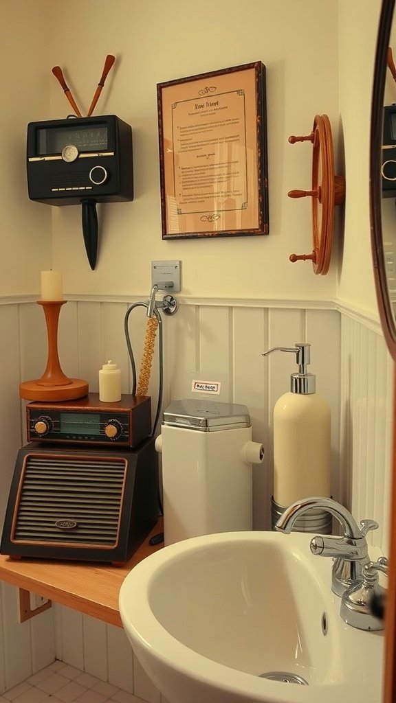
| greater longest dimension the wooden candlestick holder at (53, 369) vs the framed document at (214, 153) | the framed document |
| depth of the framed document at (214, 153) | 5 ft |
| larger of pair the vintage radio at (91, 421) and the soap dispenser at (301, 445) | the soap dispenser |
| spatial distance the vintage radio at (91, 421) to the soap dispenser at (301, 445) | 1 ft |
